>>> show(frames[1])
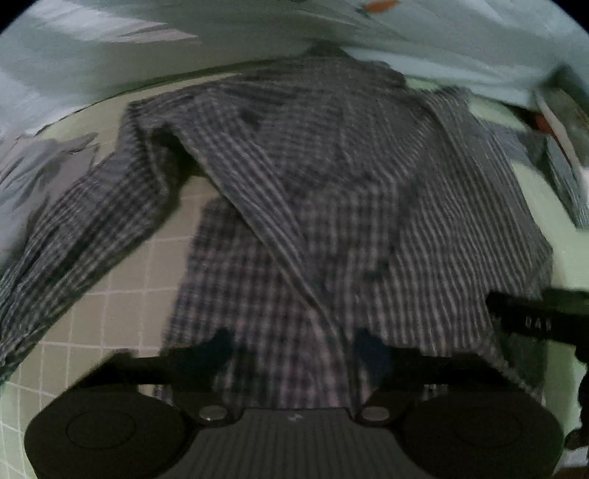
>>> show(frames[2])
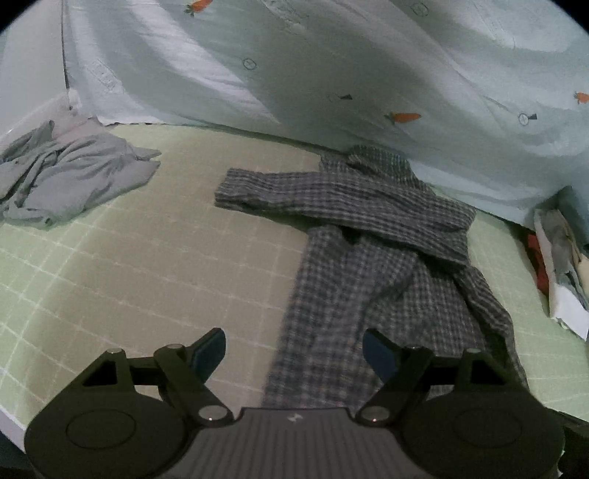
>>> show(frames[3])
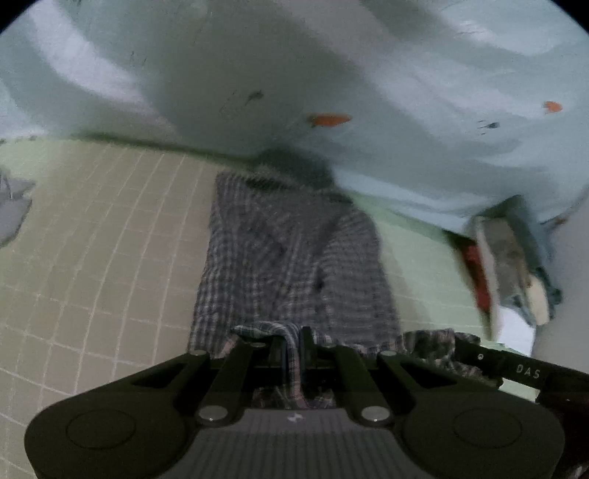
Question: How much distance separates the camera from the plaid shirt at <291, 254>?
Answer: Roughly 0.317 m.

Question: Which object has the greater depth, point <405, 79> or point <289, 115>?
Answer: Point <289, 115>.

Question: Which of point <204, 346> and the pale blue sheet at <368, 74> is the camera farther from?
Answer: The pale blue sheet at <368, 74>.

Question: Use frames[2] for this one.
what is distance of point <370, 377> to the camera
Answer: Roughly 0.221 m.

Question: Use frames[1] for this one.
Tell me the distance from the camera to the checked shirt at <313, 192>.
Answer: Roughly 0.228 m.

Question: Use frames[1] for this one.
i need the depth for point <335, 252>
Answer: Roughly 0.201 m.

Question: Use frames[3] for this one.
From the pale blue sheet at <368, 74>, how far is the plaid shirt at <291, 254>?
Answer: Roughly 0.259 m.

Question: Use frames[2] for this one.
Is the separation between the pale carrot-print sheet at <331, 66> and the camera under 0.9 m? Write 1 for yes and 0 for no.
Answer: 1

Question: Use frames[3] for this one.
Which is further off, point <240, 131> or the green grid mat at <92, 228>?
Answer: Point <240, 131>.

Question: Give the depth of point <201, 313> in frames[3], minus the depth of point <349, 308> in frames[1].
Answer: 0.072 m.

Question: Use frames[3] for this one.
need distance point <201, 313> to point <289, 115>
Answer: Roughly 0.301 m.

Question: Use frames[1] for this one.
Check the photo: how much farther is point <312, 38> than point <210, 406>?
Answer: Roughly 0.272 m.

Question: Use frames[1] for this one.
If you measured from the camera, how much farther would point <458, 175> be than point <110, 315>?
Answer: Roughly 0.080 m.

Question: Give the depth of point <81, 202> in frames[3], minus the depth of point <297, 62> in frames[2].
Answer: -0.109 m.

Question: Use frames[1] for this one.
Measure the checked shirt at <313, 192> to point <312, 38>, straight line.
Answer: Roughly 0.334 m.

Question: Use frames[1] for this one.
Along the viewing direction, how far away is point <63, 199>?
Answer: Roughly 0.234 m.

